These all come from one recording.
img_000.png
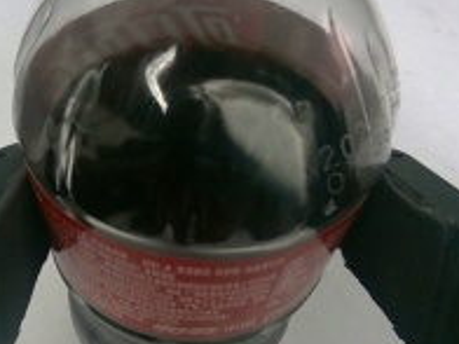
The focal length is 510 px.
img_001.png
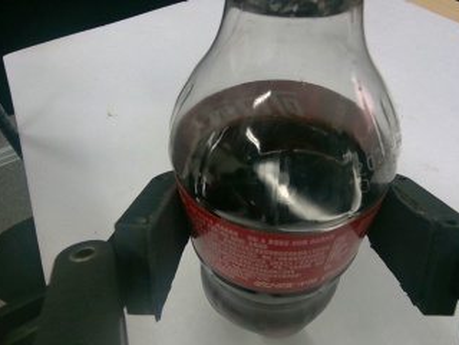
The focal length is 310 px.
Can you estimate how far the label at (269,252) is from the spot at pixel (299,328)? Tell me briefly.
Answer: Best guess: 0.070m.
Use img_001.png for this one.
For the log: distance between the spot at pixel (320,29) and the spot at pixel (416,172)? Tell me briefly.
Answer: That's roughly 0.207m.
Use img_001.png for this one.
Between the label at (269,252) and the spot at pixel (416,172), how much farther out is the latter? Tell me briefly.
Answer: Depth difference is 0.153m.
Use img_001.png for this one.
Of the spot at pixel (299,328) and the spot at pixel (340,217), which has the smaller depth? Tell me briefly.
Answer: The spot at pixel (340,217) is nearer the lens.
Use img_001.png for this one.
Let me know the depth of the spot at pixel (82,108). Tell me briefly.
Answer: 0.325m.
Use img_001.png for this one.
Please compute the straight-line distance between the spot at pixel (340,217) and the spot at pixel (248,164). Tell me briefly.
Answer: About 0.024m apart.
